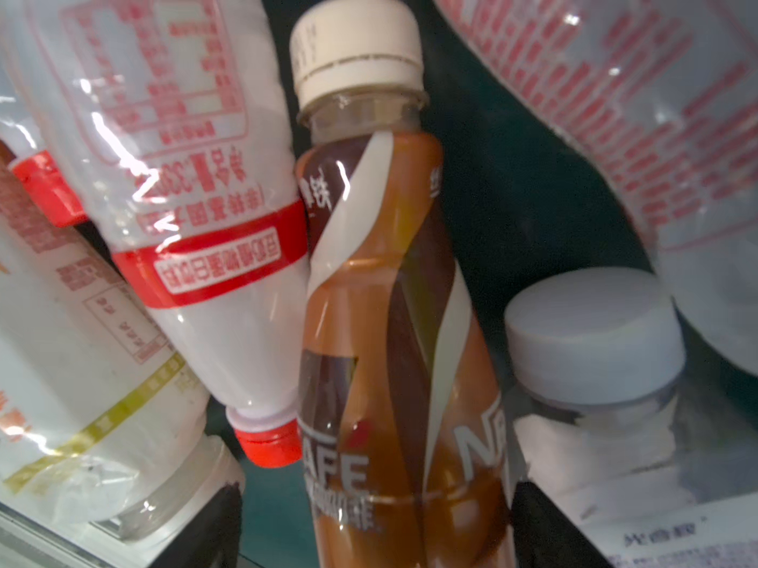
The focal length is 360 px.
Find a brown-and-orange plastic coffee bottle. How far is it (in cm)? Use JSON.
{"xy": [401, 412], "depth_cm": 7.7}
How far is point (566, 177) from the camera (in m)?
0.11
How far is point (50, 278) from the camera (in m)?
0.10
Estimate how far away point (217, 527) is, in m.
0.08
